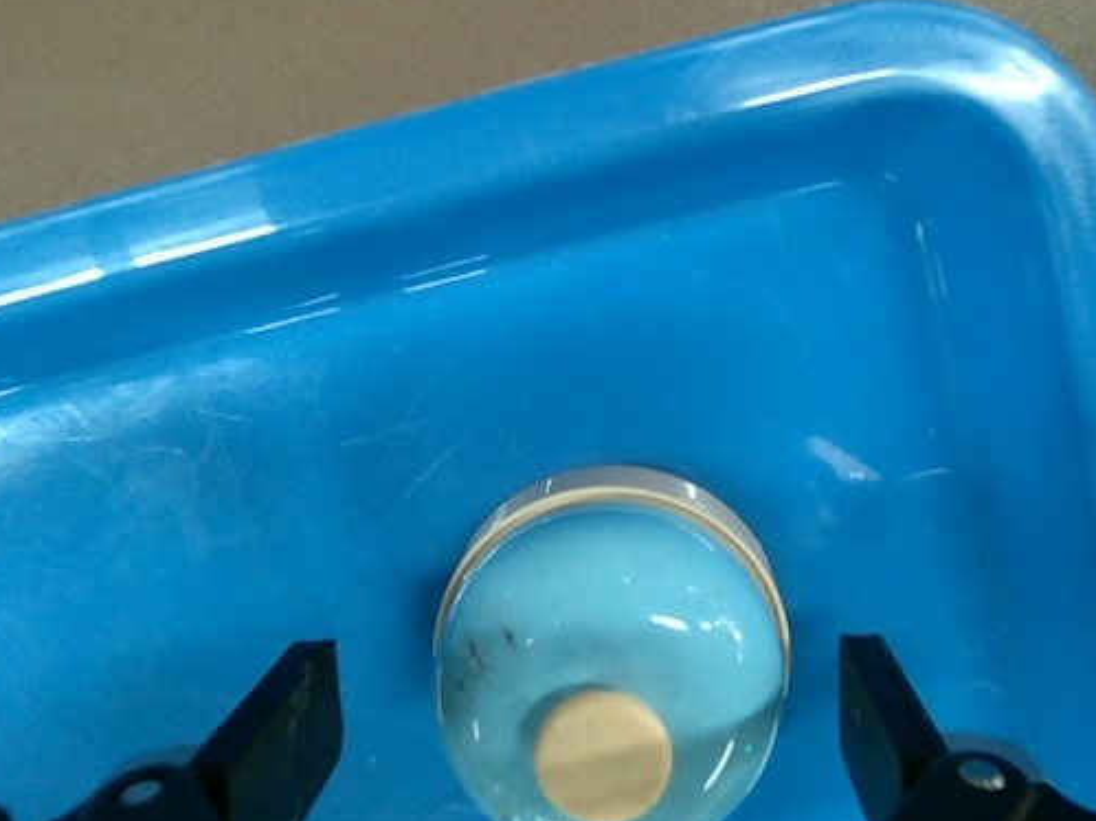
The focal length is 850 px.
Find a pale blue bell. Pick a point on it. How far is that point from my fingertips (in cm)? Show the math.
Where the fingertips would meet: pixel (588, 653), depth ~ 16.4 cm
Pale blue bell: pixel (611, 672), depth ~ 12.6 cm
Forward = object depth - fingertip depth = 12.6 - 16.4 = -3.8 cm
Right of the fingertips ~ 0.6 cm
Down from the fingertips ~ -1.1 cm
Total distance = sqrt(forward**2 + right**2 + down**2) = sqrt((-3.8)**2 + 0.6**2 + (-1.1)**2) = 4.0 cm
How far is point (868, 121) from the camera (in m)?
0.13
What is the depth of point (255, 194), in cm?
12.5
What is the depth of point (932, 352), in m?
0.16
